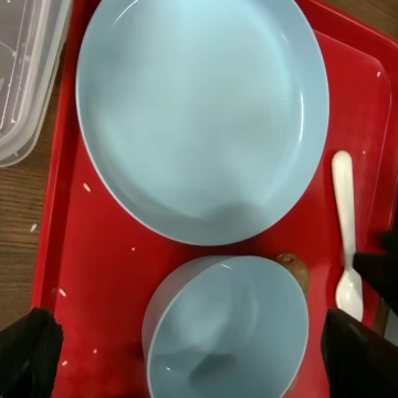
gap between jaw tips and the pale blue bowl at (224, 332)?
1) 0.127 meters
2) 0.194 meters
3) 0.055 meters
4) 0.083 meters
2) 0.194 meters

